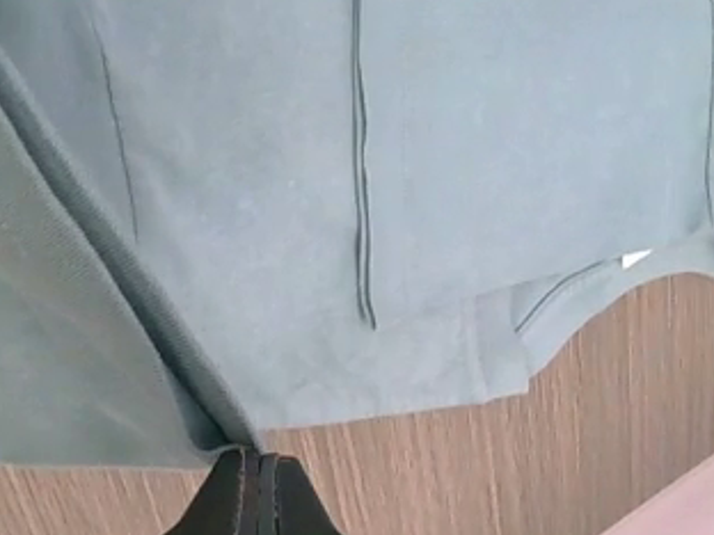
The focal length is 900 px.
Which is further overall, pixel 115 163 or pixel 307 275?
pixel 307 275

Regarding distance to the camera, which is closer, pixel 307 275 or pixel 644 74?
pixel 307 275

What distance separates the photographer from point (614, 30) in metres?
0.38

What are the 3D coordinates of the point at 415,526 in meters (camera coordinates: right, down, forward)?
(0.025, 0.114, 0.388)

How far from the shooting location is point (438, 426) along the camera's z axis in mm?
382

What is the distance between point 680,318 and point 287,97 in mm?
270

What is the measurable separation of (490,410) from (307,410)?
104 millimetres

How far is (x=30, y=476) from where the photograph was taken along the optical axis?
0.888ft

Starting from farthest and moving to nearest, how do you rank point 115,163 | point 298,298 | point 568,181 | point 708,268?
point 708,268 → point 568,181 → point 298,298 → point 115,163

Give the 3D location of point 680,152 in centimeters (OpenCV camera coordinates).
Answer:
(14.3, -5.0, 41.9)

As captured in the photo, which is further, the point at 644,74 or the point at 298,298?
the point at 644,74

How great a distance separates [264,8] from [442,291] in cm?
13.0

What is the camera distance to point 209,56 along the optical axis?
0.28 meters

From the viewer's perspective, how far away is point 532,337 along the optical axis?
398 mm

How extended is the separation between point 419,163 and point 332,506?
0.455 feet

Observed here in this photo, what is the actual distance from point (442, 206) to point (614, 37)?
0.11 metres

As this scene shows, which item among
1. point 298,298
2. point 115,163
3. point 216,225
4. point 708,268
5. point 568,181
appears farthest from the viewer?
point 708,268

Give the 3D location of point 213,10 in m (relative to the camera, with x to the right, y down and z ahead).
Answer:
(-0.043, -0.077, 0.275)

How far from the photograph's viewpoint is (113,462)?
0.28 metres

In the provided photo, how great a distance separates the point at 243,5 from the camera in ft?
0.92

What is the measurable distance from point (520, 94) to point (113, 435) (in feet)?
0.66

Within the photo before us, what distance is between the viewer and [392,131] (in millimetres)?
324

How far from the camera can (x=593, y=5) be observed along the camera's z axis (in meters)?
0.37
